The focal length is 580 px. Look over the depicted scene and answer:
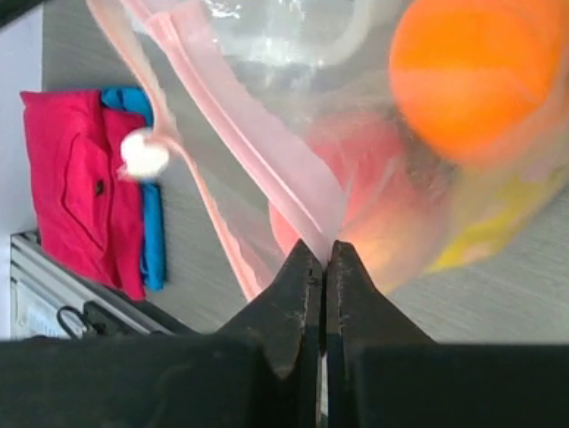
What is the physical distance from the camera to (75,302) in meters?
0.827

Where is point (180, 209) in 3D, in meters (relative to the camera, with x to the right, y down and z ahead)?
(-0.113, -0.006, 0.648)

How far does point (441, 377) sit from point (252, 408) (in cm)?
1.4

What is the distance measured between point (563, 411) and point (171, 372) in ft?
0.075

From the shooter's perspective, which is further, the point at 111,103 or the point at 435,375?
the point at 111,103

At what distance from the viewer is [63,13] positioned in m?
0.726

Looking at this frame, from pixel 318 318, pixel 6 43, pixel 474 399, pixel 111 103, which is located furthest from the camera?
pixel 6 43

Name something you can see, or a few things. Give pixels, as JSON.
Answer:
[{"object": "white slider", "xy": [143, 153]}, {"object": "pink zipper", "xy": [219, 108]}]

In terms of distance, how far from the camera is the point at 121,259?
0.681 metres

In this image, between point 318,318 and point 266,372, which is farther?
point 318,318

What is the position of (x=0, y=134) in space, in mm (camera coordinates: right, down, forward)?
(-400, -114, 846)

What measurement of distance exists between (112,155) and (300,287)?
0.586 meters

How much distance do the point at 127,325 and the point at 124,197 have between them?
177 mm

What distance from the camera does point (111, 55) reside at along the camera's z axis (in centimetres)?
67.8

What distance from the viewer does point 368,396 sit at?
35mm

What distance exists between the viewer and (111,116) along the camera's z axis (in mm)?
640

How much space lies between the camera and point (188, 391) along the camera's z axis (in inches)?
1.36

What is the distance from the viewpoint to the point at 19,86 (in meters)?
0.834
